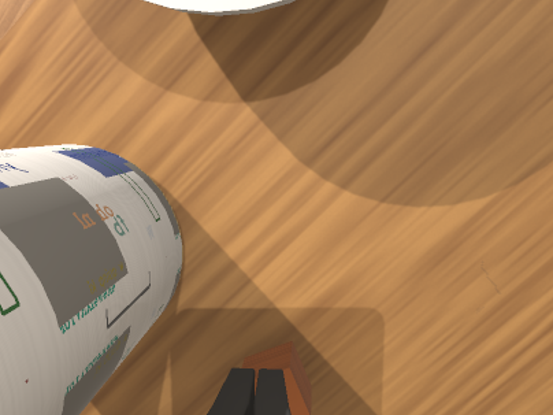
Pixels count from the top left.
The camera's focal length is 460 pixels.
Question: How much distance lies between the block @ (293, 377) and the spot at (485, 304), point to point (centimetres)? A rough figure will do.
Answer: 7 cm

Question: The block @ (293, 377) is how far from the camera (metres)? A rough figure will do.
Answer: 0.15 m

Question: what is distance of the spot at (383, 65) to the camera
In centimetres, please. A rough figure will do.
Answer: 15 cm

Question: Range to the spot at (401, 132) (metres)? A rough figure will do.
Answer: 0.16 m

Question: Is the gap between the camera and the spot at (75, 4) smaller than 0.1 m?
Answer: no

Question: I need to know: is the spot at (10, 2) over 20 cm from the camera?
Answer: no

